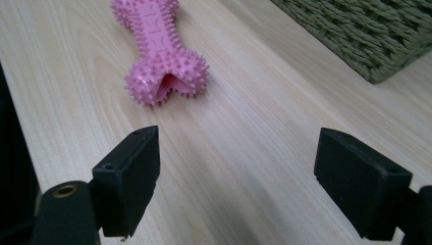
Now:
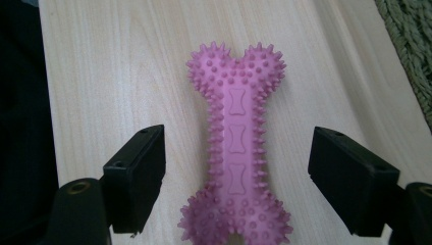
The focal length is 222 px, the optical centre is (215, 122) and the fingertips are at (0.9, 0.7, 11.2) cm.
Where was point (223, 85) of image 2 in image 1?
[136, 4]
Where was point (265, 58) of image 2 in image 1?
out of view
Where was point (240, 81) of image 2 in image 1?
[148, 0]
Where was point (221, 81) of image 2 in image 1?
[135, 3]
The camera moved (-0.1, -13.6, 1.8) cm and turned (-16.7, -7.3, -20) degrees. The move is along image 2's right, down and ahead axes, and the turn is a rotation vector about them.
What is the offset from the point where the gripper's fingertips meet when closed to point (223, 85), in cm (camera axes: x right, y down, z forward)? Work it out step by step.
Same point in image 1: (136, 4)
Lens distortion: small
Without the rotation = (136, 4) rotated by (16.7, 7.3, 20) degrees = (218, -113)
Shift in y = -113 - 85 = -198 px
Pixels from centre = -113 - 122 = -235 px
Depth = (focal length · move down - pixels from centre · move ahead) / shift = (222 · (-13.6) - (-235) · 1.8) / (-198) = (-3019.2 - (-423)) / (-198) = -2596.2 / (-198) = 13.1 cm
Right of the camera = (x - centre x) · depth / focal length = (223 - 215) · 13.1 / 222 = 0.5 cm
Down from the camera = (y - centre y) · depth / focal length = (85 - 122) · 13.1 / 222 = -2.2 cm
From the fingertips = (right, down, depth) - fingertips = (0.5, -2.2, 13.1) - (0.9, 0.7, 11.2) = (-0.4, -2.9, 1.9) cm
Is that point where the fingertips would close? no
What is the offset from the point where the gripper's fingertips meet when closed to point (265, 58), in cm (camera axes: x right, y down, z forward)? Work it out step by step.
Same point in image 1: out of view, so can't triangulate
Depth by eye ≈ 12.9 cm
Right of the camera = (x - centre x) · depth / focal length = (265 - 215) · 12.9 / 222 = 2.9 cm
Down from the camera = (y - centre y) · depth / focal length = (58 - 122) · 12.9 / 222 = -3.7 cm
From the fingertips = (right, down, depth) - fingertips = (2.9, -3.7, 12.9) - (0.9, 0.7, 11.2) = (2.0, -4.4, 1.7) cm
Is that point where the fingertips would close? no
